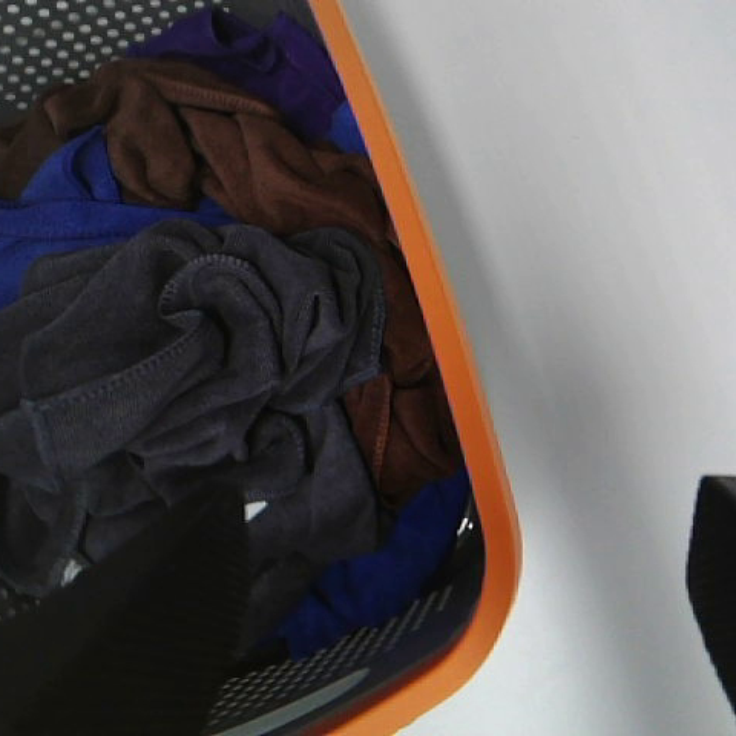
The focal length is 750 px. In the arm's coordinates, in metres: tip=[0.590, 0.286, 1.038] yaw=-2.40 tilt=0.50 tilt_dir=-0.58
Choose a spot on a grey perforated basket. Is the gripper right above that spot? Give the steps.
Grey perforated basket: pixel (37, 45)
Where the gripper would land: (507, 481)
Gap right in the image ≈ -0.264 m
Gap up in the image ≈ 0.218 m
Image right, in the arm's axes = (cos(yaw), sin(yaw)) = (cos(-2.40), sin(-2.40)) = (-0.737, -0.675)
Image up, in the arm's axes = (-sin(yaw), cos(yaw)) = (0.675, -0.737)
Move = gap right · image right + gap up · image up = -0.264 · (-0.737, -0.675) + 0.218 · (0.675, -0.737) = (0.342, 0.018) m
Target = tip + move = (0.590, 0.286) + (0.342, 0.018) = (0.932, 0.304) m
Length of the move = √(0.342² + 0.018²) = 0.342 m
Lined up (within 0.02 m)? 0.342 ≥ 0.02, so no
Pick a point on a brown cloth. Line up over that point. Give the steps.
Brown cloth: pixel (187, 137)
Where the gripper would land: (507, 481)
Gap right in the image ≈ -0.177 m
Gap up in the image ≈ 0.166 m
Image right, in the arm's axes = (cos(yaw), sin(yaw)) = (cos(-2.40), sin(-2.40)) = (-0.737, -0.675)
Image up, in the arm's axes = (-sin(yaw), cos(yaw)) = (0.675, -0.737)
Move = gap right · image right + gap up · image up = -0.177 · (-0.737, -0.675) + 0.166 · (0.675, -0.737) = (0.242, -0.003) m
Target = tip + move = (0.590, 0.286) + (0.242, -0.003) = (0.832, 0.283) m
Length of the move = √(0.242² + (-0.003)²) = 0.242 m
Lined up already (within 0.02 m)? 0.242 ≥ 0.02, so no
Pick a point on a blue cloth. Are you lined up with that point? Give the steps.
Blue cloth: pixel (362, 591)
Where the gripper would land: (507, 481)
Gap right in the image ≈ -0.077 m
Gap up in the image ≈ -0.063 m
Image right, in the arm's axes = (cos(yaw), sin(yaw)) = (cos(-2.40), sin(-2.40)) = (-0.737, -0.675)
Image up, in the arm's axes = (-sin(yaw), cos(yaw)) = (0.675, -0.737)
Move = gap right · image right + gap up · image up = -0.077 · (-0.737, -0.675) + (-0.063) · (0.675, -0.737) = (0.014, 0.098) m
Target = tip + move = (0.590, 0.286) + (0.014, 0.098) = (0.604, 0.384) m
Length of the move = √(0.014² + 0.098²) = 0.099 m
Lined up (within 0.02 m)? 0.099 ≥ 0.02, so no
